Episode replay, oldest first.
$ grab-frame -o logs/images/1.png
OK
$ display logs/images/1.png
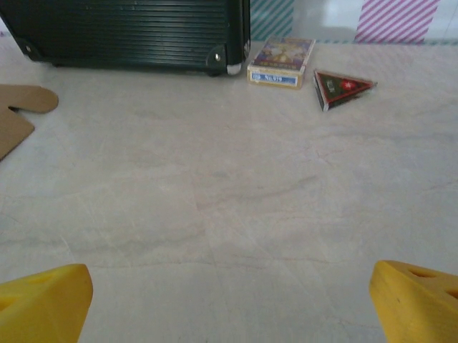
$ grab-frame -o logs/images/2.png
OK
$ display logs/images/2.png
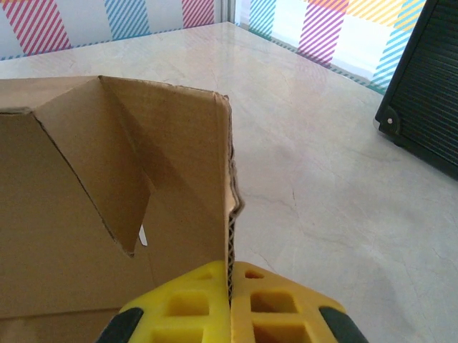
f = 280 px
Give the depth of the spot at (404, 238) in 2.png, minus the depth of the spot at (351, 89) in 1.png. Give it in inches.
-2in
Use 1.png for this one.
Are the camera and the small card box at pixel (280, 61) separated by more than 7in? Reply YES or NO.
YES
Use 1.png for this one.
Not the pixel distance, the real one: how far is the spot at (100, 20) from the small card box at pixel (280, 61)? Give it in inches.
8in
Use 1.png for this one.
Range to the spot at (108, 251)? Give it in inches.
7in
